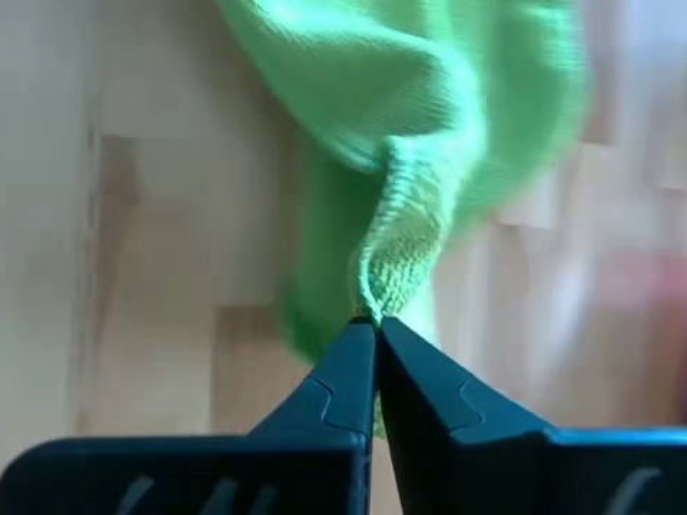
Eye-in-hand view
distance camera to the spot at x=401, y=216: 0.141 m
less depth (the spot at x=146, y=402 vs the spot at x=561, y=361): the spot at x=146, y=402
the spot at x=261, y=364 camera depth: 0.196 m
the spot at x=374, y=119 camera depth: 0.158 m
camera range to the spot at x=43, y=25: 0.161 m
range to the spot at x=46, y=286: 0.164 m
Euclidean distance the spot at x=46, y=286 to the spot at x=401, y=216: 0.129 m
